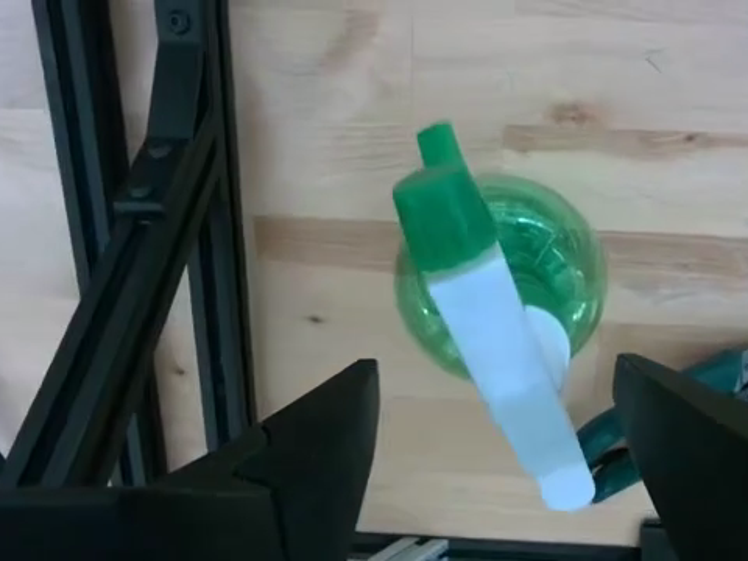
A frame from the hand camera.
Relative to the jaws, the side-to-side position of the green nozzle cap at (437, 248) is 1cm to the left.
